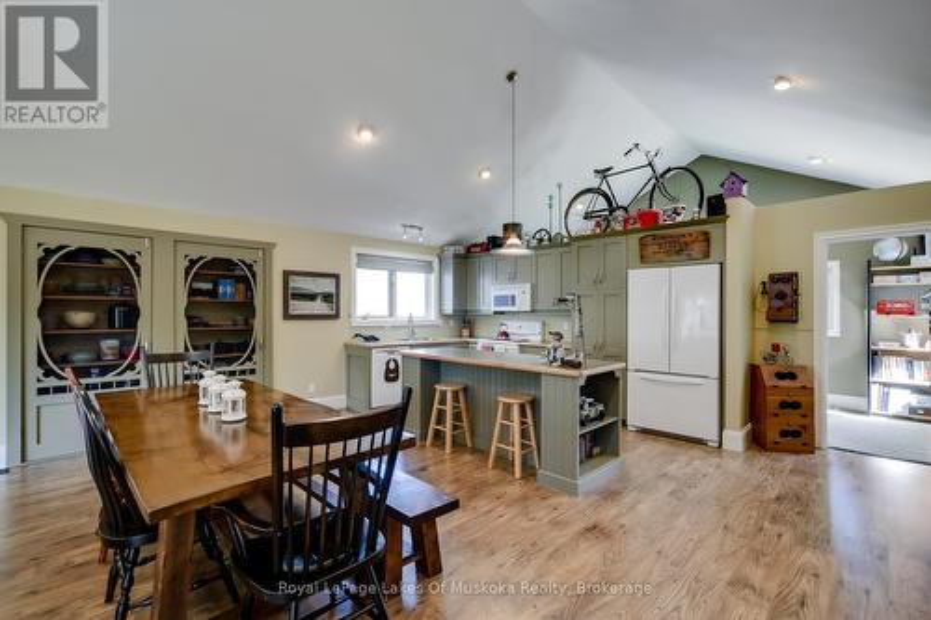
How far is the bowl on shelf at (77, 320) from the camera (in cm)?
377.5
